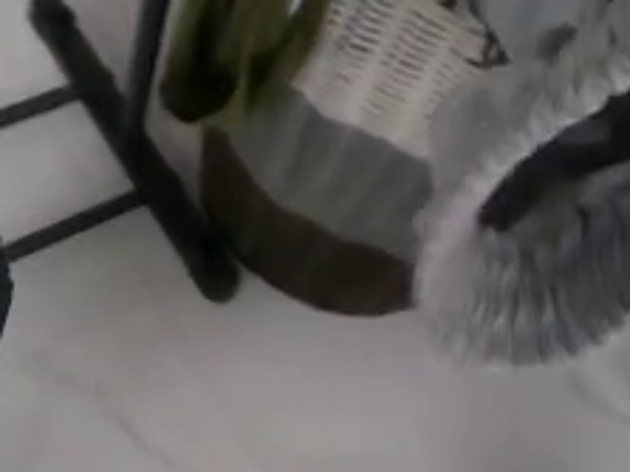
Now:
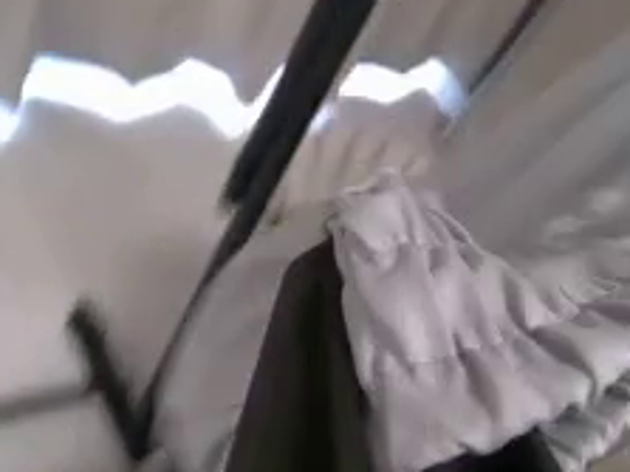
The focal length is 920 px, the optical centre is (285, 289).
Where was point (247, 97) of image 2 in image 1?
out of view
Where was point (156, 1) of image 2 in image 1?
out of view
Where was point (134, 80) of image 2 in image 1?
out of view
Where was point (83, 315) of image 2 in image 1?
out of view
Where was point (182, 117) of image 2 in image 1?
out of view
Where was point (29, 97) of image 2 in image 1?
out of view
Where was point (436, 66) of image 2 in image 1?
out of view
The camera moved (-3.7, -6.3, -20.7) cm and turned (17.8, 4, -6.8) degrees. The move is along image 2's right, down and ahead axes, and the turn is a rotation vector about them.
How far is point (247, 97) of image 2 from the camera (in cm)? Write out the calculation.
Match in image 1: out of view, so can't triangulate
Depth by eye ≈ 174.9 cm
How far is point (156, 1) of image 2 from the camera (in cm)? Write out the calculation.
Match in image 1: out of view, so can't triangulate
Depth by eye ≈ 150.3 cm
